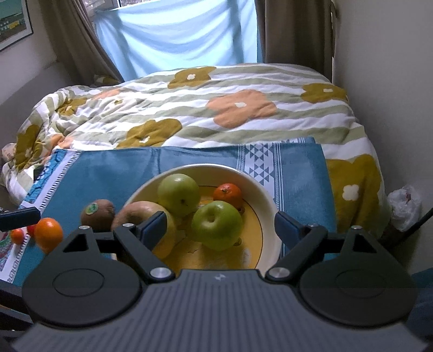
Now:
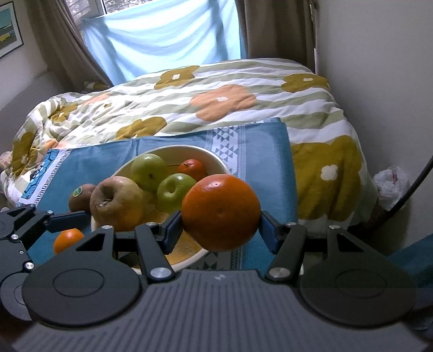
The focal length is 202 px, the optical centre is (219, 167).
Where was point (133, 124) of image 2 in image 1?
[146, 125]
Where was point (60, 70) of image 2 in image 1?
[69, 62]
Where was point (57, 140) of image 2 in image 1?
[64, 135]
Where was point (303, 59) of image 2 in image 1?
[320, 67]
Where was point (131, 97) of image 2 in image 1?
[143, 95]
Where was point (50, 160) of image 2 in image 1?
[57, 161]
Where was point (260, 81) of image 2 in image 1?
[279, 88]
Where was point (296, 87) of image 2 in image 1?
[316, 98]
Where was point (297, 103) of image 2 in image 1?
[318, 115]
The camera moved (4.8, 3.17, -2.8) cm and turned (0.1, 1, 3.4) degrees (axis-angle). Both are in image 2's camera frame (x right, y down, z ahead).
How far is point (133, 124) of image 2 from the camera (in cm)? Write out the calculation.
In image 1: (146, 125)
Lens distortion: too large to triangulate
Estimated depth ≈ 83.7 cm
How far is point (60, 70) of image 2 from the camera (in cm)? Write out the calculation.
In image 1: (69, 62)
Lens distortion: too large to triangulate
Estimated depth ≈ 126.4 cm
